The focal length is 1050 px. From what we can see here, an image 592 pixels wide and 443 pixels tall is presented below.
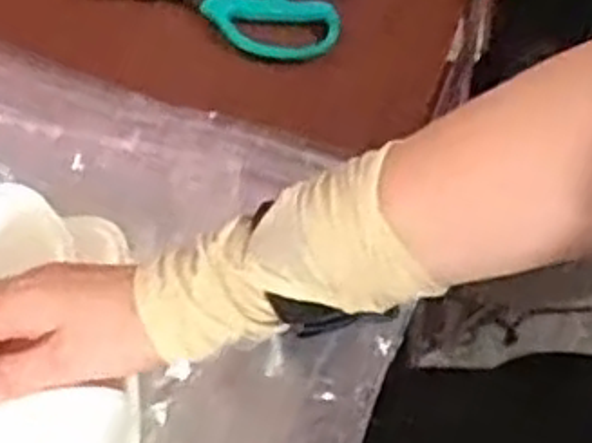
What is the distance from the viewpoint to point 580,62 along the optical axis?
0.403 metres

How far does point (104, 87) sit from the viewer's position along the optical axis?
0.625 m

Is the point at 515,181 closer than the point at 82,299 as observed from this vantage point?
Yes

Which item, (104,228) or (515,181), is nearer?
(515,181)

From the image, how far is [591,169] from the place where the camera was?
0.402 m

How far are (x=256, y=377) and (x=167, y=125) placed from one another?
159 mm

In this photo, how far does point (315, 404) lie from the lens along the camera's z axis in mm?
528

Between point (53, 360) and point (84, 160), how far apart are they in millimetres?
161

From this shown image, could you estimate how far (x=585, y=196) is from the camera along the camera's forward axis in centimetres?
40.9

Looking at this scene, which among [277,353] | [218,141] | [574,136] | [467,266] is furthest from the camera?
[218,141]

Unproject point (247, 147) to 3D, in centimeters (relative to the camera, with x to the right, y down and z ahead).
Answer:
(-2.8, -4.2, 59.9)

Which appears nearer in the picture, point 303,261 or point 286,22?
point 303,261

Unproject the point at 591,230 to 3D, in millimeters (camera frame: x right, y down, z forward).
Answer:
(119, 4, 420)

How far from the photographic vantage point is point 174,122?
2.002 ft

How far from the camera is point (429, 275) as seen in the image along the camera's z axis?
0.452 m

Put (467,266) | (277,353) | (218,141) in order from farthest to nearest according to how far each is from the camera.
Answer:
(218,141) → (277,353) → (467,266)

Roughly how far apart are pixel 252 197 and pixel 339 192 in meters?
0.140

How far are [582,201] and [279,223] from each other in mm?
126

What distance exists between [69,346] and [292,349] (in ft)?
0.400

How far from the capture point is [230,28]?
0.637 meters

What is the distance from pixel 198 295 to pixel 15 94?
230mm

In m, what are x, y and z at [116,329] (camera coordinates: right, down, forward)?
(-0.080, 0.049, 0.472)

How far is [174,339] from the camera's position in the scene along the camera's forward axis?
1.546ft
